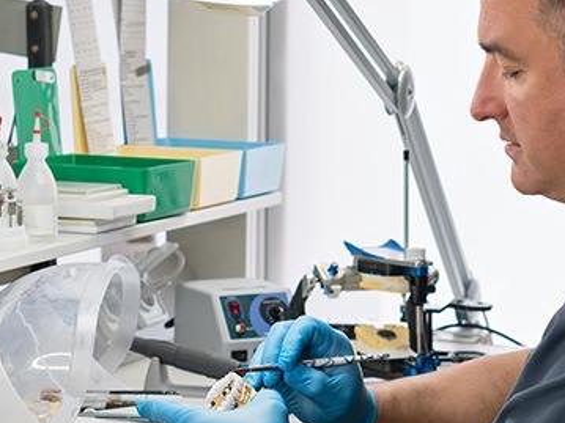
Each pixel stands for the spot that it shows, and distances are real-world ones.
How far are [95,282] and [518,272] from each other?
177cm

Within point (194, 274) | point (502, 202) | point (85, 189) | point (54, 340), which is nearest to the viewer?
point (54, 340)

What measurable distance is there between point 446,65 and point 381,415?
173 centimetres

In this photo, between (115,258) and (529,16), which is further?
(115,258)

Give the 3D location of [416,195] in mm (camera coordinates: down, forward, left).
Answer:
(-39, 3581, -329)

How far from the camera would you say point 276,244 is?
3.64m

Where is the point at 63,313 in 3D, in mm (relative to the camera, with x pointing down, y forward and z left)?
(134, 1908, 286)

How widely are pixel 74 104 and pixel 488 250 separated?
130cm

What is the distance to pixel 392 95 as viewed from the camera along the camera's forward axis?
95.7 inches

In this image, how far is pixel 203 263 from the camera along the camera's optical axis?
9.65ft

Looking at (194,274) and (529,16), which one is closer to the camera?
(529,16)

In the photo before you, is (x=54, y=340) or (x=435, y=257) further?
(x=435, y=257)

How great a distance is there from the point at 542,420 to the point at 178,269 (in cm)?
150

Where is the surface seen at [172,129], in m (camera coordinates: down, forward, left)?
(-0.17, 3.05, 0.23)

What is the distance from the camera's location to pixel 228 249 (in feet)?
9.58

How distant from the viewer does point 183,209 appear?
249 centimetres

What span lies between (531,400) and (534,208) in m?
2.18

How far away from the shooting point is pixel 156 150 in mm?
2708

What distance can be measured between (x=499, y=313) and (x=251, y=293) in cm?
112

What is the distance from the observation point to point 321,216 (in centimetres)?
365

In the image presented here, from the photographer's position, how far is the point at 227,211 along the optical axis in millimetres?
2626

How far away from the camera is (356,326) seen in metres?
2.48

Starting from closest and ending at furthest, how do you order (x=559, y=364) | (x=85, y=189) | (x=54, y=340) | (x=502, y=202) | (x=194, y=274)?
(x=559, y=364) → (x=54, y=340) → (x=85, y=189) → (x=194, y=274) → (x=502, y=202)
